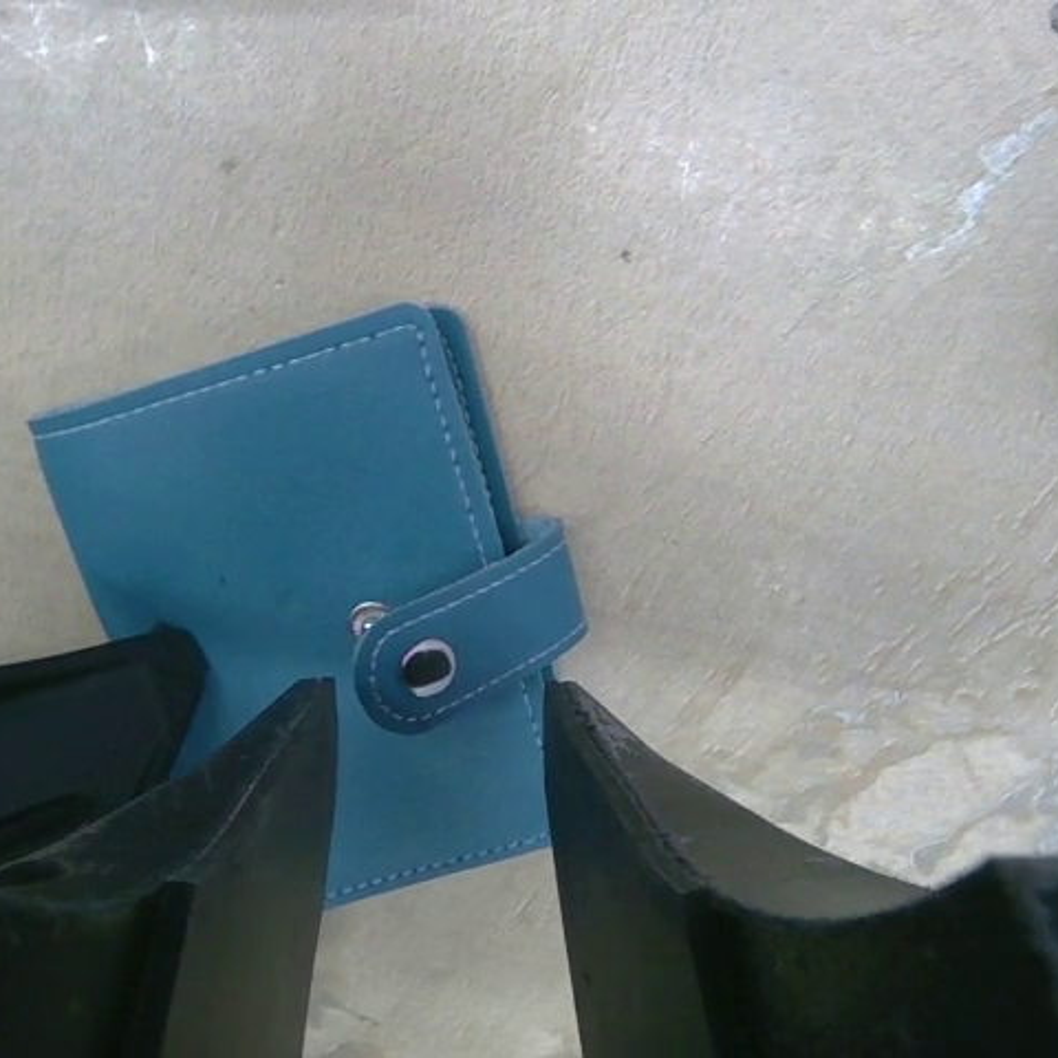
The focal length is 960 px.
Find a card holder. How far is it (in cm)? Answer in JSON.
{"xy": [281, 494], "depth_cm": 16.7}
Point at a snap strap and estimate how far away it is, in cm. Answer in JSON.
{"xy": [457, 644], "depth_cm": 16.4}
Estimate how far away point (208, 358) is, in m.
0.171
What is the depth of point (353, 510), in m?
0.168
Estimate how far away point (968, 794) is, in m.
0.198
